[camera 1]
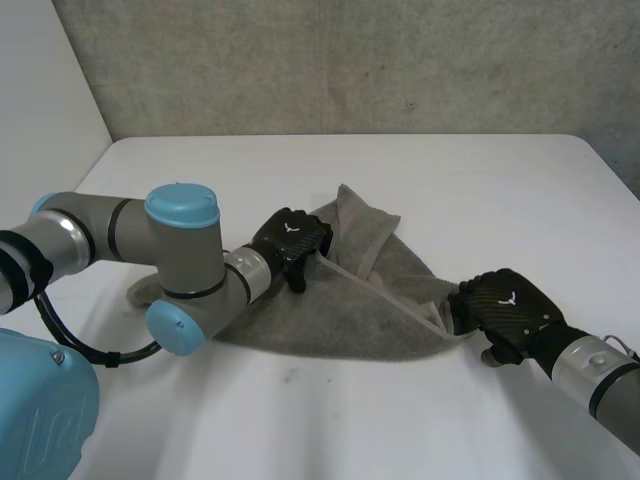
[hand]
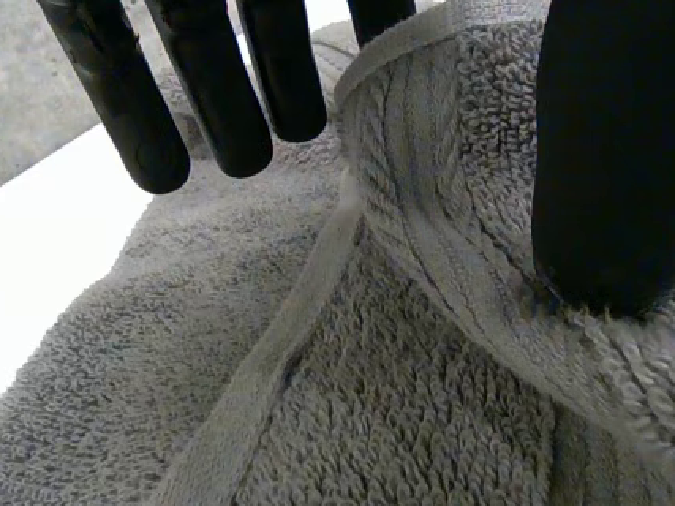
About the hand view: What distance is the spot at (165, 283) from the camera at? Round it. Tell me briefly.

Its depth is about 19 cm.

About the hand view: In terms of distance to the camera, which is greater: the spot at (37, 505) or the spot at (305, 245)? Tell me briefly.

The spot at (305, 245) lies farther out.

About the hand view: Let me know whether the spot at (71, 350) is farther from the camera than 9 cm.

Yep.

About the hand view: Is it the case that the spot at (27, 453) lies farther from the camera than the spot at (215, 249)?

Nope.

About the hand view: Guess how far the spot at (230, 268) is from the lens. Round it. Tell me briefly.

I'd say 19 cm.

